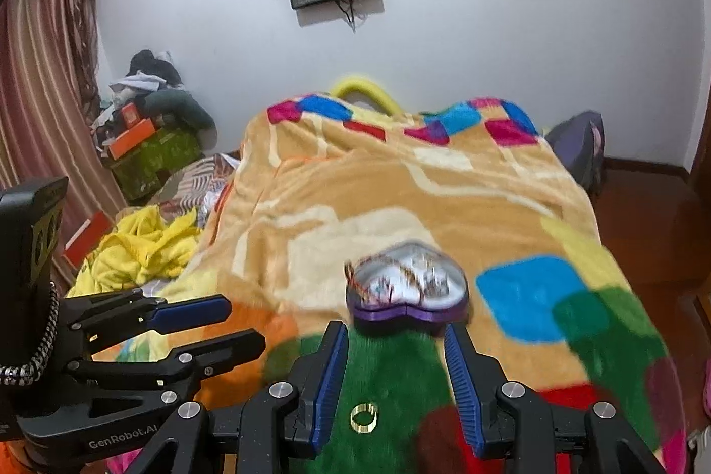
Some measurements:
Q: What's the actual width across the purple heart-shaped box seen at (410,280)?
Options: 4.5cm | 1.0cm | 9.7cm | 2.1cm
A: 9.7cm
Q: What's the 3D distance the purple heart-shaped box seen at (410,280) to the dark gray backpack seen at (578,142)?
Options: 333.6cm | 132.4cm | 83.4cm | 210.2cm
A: 132.4cm
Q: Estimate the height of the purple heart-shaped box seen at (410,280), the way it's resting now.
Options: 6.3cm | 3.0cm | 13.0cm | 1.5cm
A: 3.0cm
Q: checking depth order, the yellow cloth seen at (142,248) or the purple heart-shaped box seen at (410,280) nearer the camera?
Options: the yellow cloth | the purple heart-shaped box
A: the purple heart-shaped box
